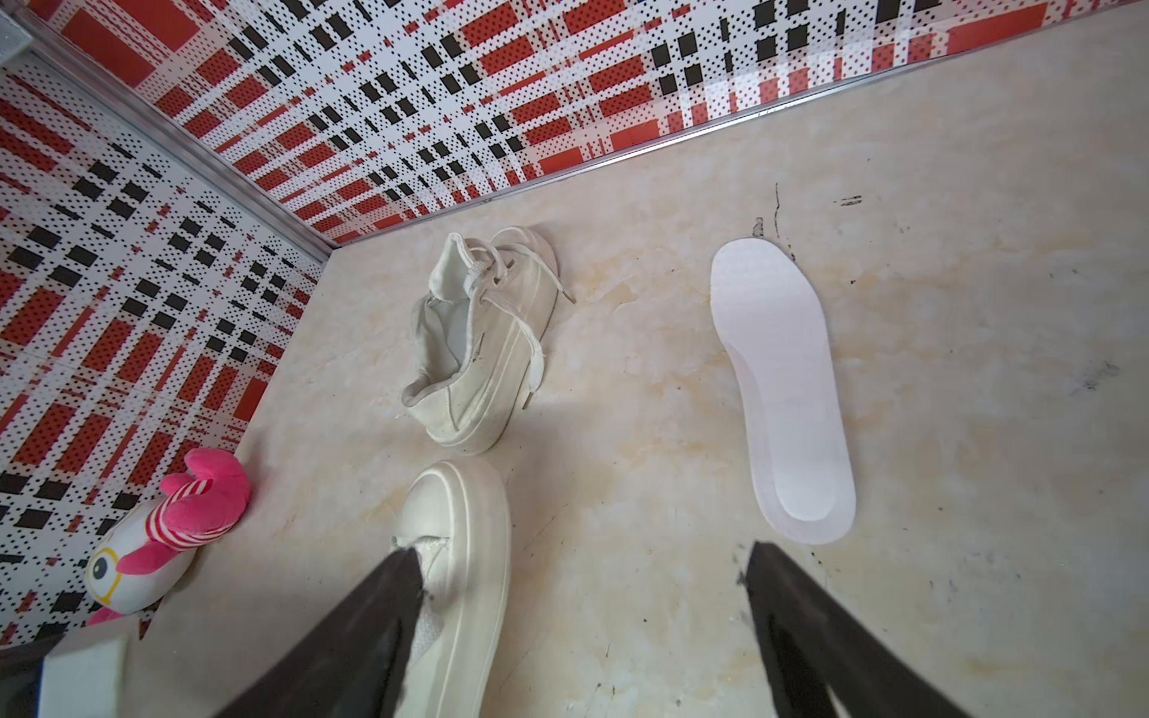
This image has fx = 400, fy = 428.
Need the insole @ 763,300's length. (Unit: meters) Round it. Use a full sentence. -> Based on the photo, the length of the insole @ 763,300 is estimated at 0.24 meters.
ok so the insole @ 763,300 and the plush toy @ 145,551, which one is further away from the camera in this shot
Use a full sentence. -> Looking at the insole @ 763,300 and the plush toy @ 145,551, the one further back is the plush toy.
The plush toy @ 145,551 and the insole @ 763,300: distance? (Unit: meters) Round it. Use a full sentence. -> From the plush toy @ 145,551 to the insole @ 763,300 it is 0.70 meters.
